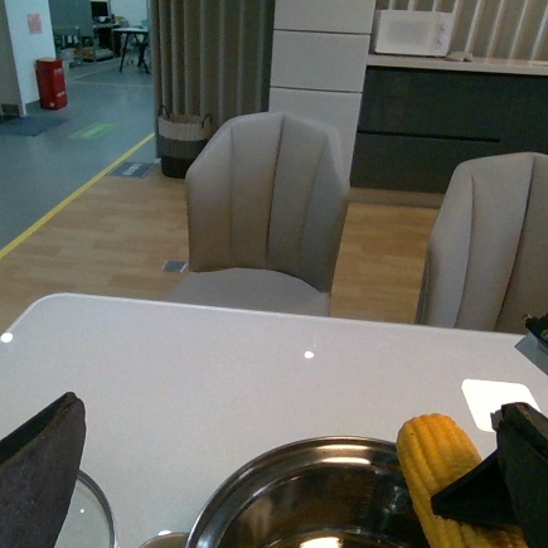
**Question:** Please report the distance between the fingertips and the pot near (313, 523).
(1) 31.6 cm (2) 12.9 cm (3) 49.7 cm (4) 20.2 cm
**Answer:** 1

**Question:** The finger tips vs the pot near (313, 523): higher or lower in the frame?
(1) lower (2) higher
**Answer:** 2

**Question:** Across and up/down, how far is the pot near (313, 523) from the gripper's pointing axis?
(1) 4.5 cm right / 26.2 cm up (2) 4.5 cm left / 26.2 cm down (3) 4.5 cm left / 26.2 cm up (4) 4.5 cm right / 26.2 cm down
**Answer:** 4

